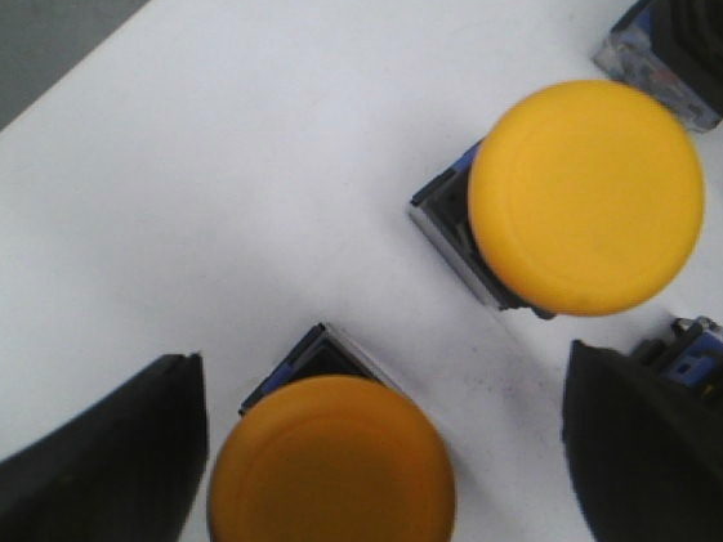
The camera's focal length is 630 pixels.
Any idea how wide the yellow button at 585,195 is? 37 millimetres or so.
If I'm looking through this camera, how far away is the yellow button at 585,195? The yellow button at 585,195 sits about 101 millimetres away.
